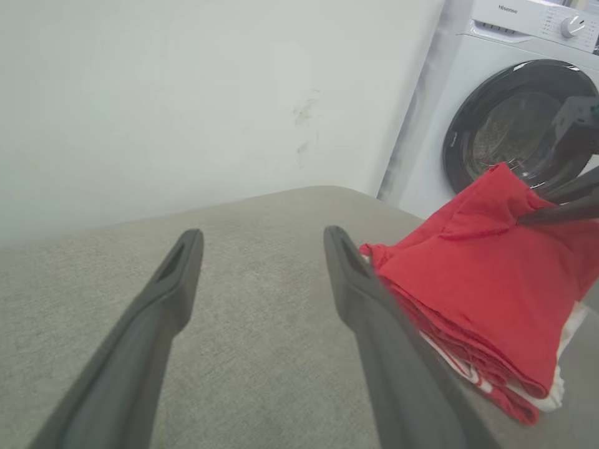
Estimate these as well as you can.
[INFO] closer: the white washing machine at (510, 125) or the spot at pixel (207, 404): the spot at pixel (207, 404)
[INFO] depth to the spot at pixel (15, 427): 14.2 cm
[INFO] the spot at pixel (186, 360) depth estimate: 20.1 cm
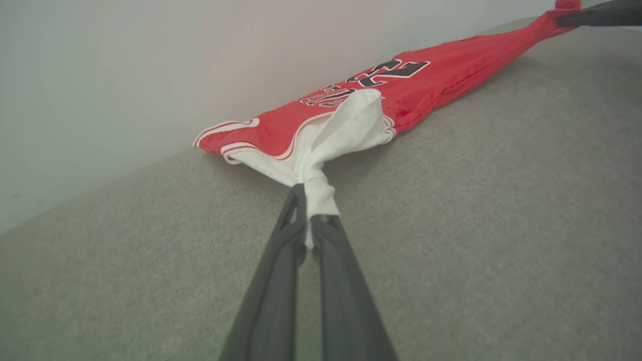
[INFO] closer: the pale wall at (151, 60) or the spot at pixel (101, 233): the spot at pixel (101, 233)
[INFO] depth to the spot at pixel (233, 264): 16.4 cm
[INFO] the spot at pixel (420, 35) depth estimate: 57.6 cm
